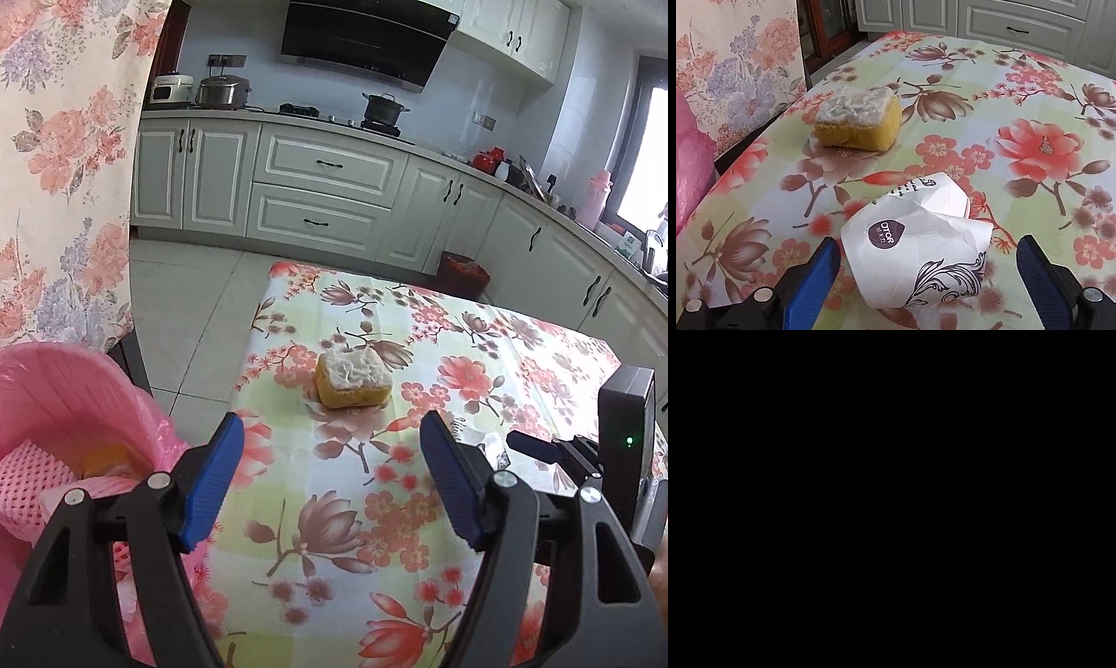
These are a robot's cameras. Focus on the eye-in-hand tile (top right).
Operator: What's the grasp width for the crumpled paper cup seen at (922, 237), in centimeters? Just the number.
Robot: 6.6
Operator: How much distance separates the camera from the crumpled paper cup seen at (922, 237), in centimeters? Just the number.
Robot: 10.9
